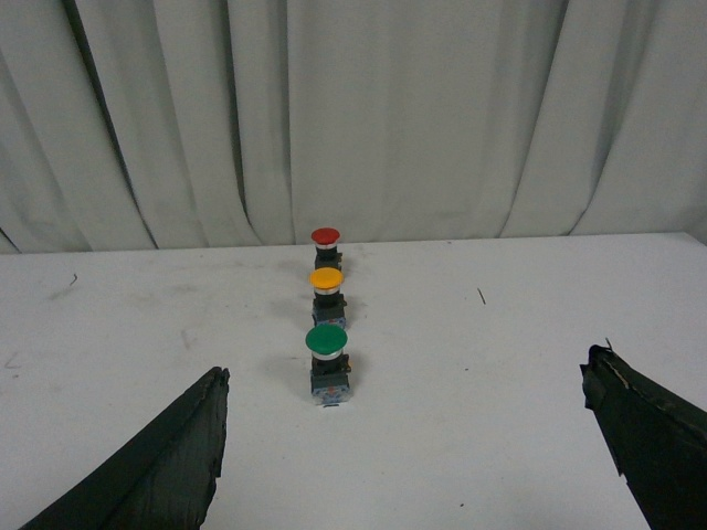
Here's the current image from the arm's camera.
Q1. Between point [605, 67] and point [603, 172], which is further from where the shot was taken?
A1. point [603, 172]

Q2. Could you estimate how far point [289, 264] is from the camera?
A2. 26.0 inches

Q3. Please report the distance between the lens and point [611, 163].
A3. 24.3 inches

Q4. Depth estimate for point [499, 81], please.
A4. 22.1 inches

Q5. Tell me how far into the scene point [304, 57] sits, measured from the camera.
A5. 20.9 inches

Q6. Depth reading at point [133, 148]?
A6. 23.4 inches

